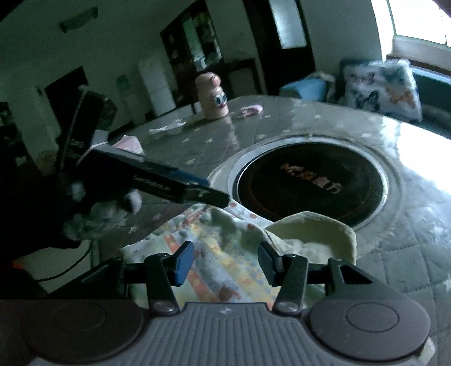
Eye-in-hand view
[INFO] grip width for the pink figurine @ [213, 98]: 85 mm
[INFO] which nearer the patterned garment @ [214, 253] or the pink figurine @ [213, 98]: The patterned garment
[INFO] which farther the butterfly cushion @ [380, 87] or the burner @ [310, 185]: The butterfly cushion
